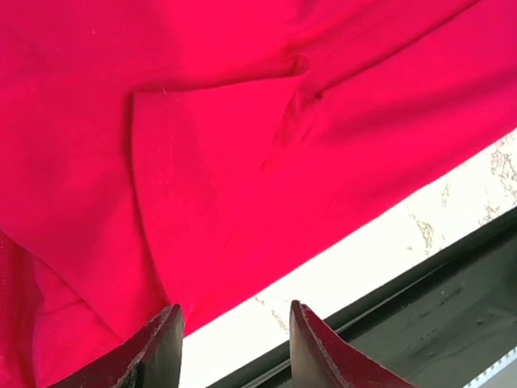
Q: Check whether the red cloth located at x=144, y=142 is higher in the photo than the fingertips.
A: yes
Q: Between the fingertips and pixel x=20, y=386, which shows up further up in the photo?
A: the fingertips
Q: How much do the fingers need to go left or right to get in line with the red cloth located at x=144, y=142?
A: 4.9 centimetres left
